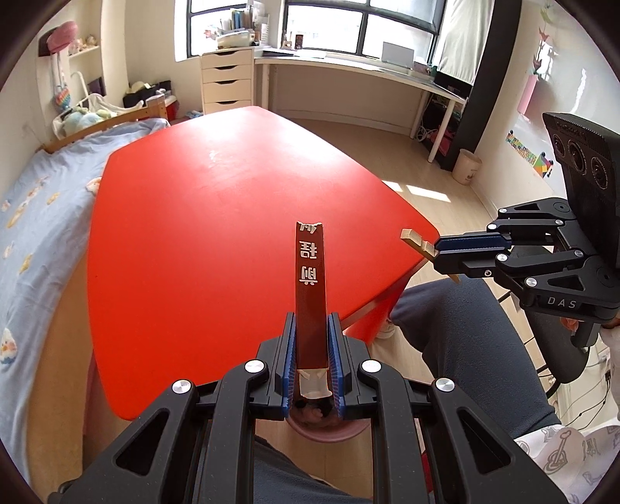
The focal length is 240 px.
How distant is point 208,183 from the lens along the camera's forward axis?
1.213 ft

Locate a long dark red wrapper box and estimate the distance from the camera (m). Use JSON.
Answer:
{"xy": [310, 287], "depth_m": 0.118}

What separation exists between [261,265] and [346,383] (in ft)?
0.717

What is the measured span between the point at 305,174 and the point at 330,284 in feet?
0.749

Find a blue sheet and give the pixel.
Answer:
(39,202)

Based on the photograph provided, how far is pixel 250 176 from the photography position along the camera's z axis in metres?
0.387

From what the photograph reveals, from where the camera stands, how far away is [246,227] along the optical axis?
0.311 metres

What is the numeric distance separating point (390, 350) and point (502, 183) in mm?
1348

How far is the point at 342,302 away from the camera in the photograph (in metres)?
0.256

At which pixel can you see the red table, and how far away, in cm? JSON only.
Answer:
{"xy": [194, 217], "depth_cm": 31.6}

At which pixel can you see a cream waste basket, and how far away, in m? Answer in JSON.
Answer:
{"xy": [467, 167], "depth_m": 1.331}

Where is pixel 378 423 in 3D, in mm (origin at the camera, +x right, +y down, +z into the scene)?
(20, 50, 60)

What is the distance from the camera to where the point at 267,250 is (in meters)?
0.291

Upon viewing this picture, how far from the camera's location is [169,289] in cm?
24.2

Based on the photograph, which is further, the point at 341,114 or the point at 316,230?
the point at 341,114

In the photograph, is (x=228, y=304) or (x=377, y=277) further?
(x=377, y=277)

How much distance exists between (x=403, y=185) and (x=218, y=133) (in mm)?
1114

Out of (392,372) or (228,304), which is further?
(228,304)

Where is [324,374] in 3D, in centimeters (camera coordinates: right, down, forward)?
(0.6, 5.4, 10.6)

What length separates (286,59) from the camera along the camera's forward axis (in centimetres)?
102.0

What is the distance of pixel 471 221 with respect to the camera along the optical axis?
1183 millimetres
